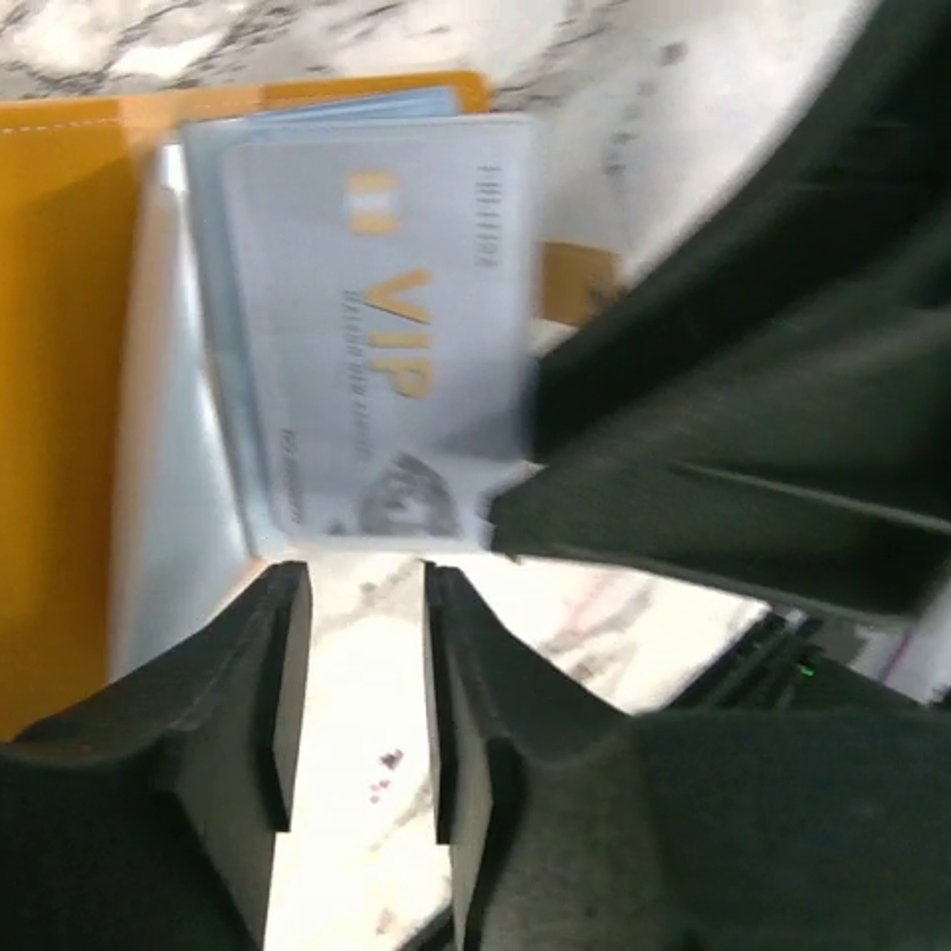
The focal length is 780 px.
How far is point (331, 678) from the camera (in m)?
0.223
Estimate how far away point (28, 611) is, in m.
0.124
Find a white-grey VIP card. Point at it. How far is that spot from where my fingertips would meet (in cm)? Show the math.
Where the fingertips would meet: at (365, 583), depth ≈ 14.9 cm
White-grey VIP card: at (383, 236), depth ≈ 14.6 cm
Forward = object depth − fingertip depth = 14.6 − 14.9 = -0.3 cm
Right of the fingertips ≈ 0.3 cm
Down from the fingertips ≈ -6.6 cm
Distance = √(forward² + right² + down²) = √((-0.3)² + 0.3² + (-6.6)²) = 6.6 cm
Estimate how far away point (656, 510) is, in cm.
14.1
